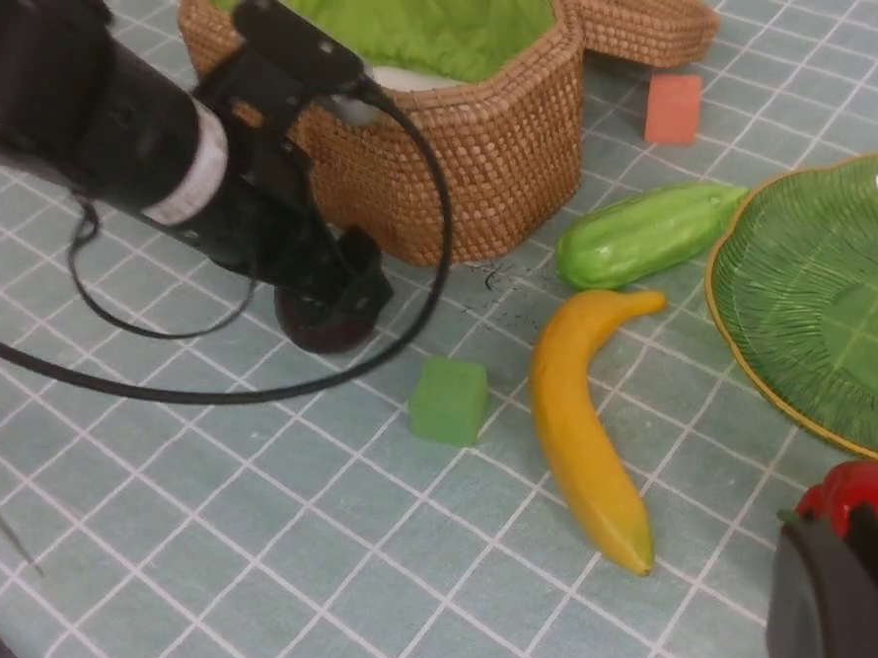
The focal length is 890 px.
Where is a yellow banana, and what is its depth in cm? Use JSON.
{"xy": [601, 496], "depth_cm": 44.5}
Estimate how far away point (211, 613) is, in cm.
45.1
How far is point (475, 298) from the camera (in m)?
0.57
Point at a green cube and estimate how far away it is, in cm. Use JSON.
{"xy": [448, 402], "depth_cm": 48.4}
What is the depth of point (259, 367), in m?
0.55
